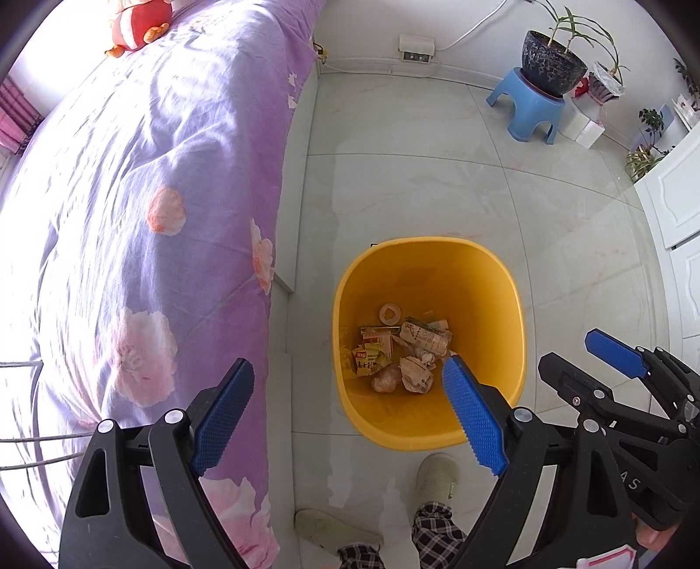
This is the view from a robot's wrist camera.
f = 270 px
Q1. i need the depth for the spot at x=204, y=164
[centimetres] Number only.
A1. 20.6

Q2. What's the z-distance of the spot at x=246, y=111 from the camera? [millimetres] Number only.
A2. 234

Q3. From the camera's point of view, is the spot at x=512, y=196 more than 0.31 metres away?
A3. Yes

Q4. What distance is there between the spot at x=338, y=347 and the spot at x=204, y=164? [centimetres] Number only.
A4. 21.8

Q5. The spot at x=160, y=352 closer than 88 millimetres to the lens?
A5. No

